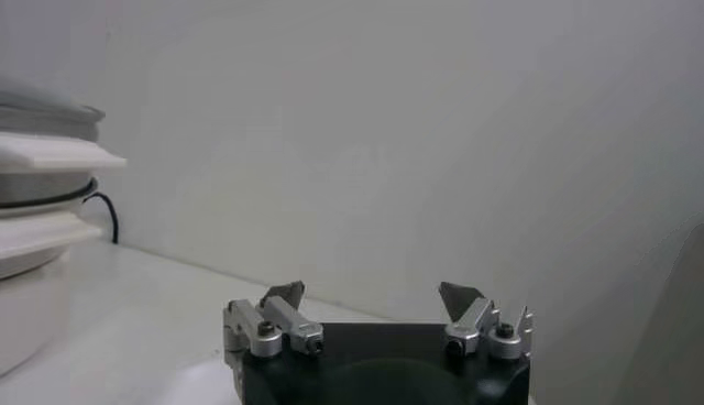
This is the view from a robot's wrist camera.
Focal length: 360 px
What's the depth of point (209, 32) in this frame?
Point (209, 32) sits about 542 mm away.
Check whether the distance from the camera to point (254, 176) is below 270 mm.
nope
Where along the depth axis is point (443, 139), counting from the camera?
Close to 517 mm.
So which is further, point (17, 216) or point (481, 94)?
point (481, 94)
